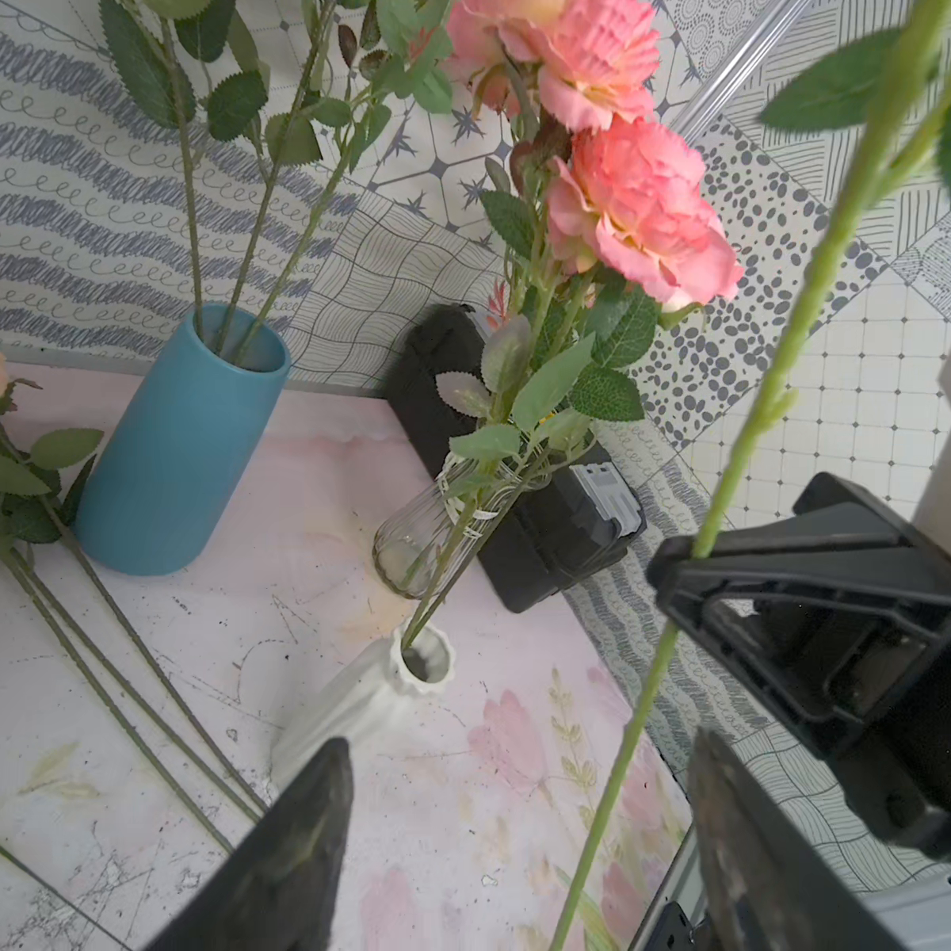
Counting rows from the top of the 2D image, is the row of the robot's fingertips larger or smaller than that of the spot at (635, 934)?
Smaller.
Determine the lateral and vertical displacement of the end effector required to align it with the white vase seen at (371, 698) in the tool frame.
Left by 3.9 inches; down by 7.9 inches.
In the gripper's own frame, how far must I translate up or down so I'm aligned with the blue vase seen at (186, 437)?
Down by 2.5 inches.
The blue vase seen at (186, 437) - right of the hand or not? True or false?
False.
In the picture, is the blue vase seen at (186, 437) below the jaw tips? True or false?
False.
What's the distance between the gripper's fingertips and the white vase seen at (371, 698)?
About 11.4 inches.
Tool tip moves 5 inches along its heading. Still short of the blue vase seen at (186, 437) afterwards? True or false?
True.
